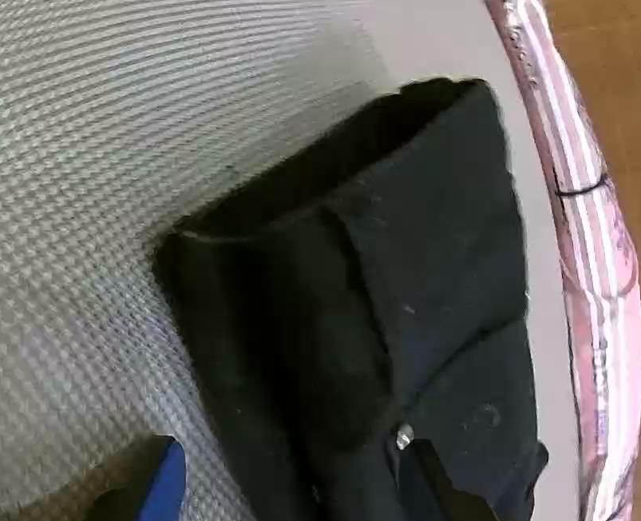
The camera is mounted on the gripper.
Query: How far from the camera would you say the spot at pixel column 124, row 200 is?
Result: 11.4 centimetres
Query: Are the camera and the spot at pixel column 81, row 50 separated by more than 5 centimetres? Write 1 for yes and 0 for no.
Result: 1
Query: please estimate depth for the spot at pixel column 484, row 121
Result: 17.5 centimetres
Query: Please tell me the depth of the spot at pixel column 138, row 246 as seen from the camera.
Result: 11.6 centimetres
